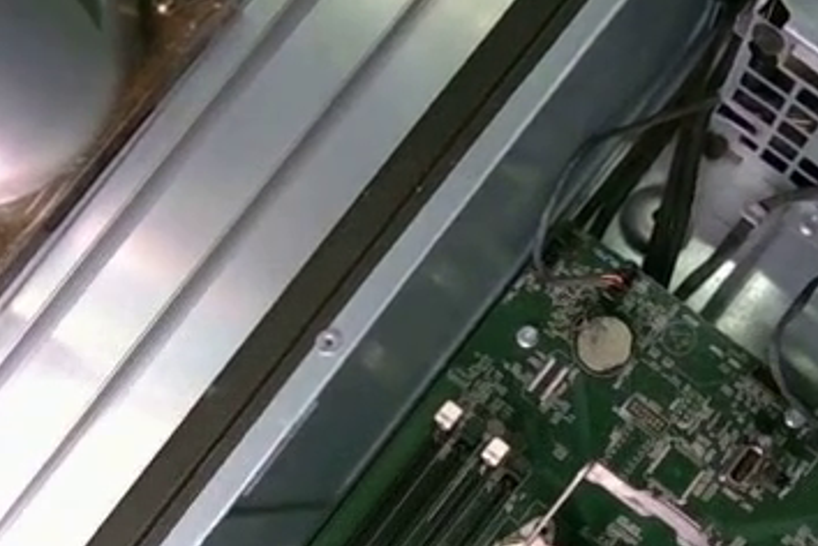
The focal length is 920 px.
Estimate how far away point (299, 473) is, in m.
0.260
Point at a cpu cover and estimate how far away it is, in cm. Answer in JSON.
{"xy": [692, 535], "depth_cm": 32.6}
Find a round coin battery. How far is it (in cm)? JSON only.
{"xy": [604, 341], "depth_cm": 32.7}
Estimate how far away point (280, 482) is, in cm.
24.9
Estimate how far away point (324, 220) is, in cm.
36.3
